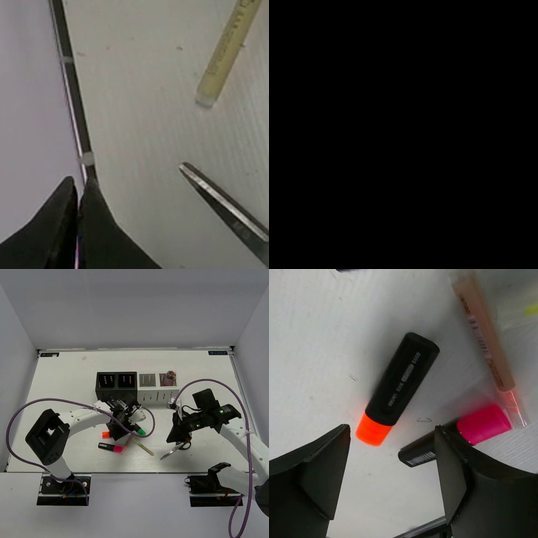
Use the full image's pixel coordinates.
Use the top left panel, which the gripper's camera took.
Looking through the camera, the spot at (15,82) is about 35 cm away.
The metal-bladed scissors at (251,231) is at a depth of 28 cm.
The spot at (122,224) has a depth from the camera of 31 cm.
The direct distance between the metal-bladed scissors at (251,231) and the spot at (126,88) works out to 11 cm.
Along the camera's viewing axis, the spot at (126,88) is 32 cm out.
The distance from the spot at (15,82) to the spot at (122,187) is 10 cm.
